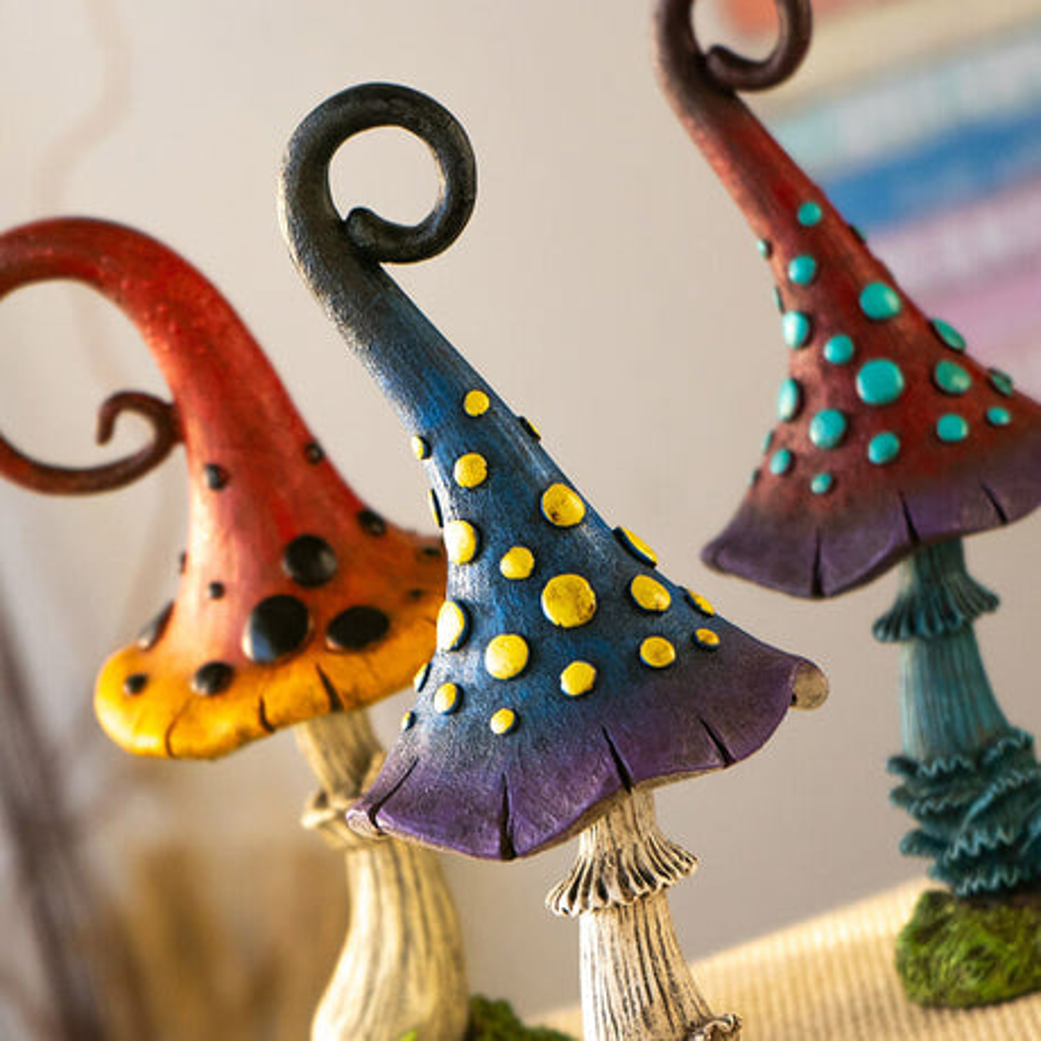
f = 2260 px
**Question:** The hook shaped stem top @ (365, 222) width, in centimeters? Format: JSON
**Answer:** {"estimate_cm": 3.1}

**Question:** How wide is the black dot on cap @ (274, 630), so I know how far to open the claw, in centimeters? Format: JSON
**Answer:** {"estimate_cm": 1.5}

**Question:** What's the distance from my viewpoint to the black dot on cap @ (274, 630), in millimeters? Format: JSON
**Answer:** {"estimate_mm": 420}

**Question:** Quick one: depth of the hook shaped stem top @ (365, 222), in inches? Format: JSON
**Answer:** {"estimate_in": 14.4}

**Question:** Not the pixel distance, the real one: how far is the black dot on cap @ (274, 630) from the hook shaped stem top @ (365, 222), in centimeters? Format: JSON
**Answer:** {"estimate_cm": 9.1}

